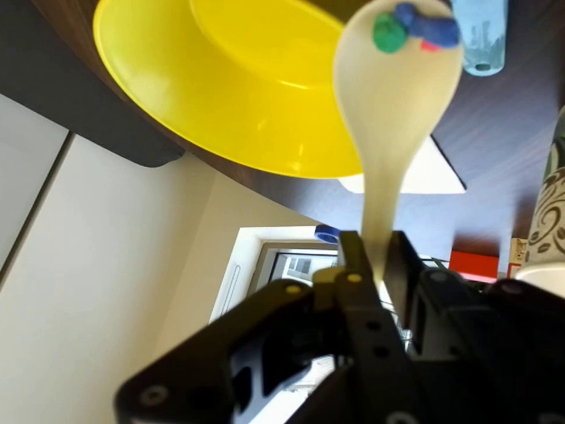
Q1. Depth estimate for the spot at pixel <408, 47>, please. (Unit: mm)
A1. Approx. 126 mm.

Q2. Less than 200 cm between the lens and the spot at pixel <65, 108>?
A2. Yes.

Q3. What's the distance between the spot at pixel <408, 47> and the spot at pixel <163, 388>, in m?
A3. Approx. 0.111 m.

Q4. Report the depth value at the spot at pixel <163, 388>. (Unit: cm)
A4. Approx. 8.5 cm.

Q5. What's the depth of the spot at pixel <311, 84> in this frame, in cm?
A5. Approx. 31.5 cm.

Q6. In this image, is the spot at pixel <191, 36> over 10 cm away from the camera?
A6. Yes.

